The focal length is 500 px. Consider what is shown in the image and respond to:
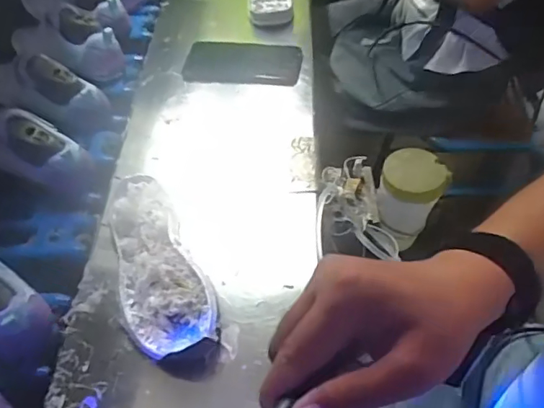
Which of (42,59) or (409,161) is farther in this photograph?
(42,59)

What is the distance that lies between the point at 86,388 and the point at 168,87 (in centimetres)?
40.9

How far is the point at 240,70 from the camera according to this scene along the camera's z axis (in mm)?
685

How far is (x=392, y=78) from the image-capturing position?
2.682 feet

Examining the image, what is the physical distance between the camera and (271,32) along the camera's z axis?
73.1cm

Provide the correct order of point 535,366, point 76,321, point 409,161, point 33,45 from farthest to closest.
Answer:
point 33,45 > point 409,161 > point 76,321 > point 535,366

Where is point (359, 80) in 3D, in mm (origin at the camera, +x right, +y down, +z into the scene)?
(154, -217, 868)

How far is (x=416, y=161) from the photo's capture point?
59.0 cm

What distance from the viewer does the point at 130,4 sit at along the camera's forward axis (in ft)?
2.801

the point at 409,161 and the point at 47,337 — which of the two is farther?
the point at 409,161

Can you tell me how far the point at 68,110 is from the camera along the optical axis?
688 millimetres

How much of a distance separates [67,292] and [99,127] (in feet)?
0.822

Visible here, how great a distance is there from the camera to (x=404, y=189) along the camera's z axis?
566 mm

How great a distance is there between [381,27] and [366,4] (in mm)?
94

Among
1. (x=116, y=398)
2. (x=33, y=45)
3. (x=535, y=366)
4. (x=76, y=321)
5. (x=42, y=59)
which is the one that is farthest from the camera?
(x=33, y=45)

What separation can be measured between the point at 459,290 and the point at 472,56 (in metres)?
0.575

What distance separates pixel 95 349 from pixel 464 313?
345mm

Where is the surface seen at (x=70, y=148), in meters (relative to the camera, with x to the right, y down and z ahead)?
(-0.240, -0.067, 0.611)

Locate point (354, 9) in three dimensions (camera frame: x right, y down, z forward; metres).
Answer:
(0.171, -0.401, 1.019)

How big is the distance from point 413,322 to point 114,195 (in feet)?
1.271

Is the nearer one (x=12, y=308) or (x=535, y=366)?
(x=535, y=366)

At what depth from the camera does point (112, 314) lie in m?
0.486

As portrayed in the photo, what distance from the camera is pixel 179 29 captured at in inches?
30.59
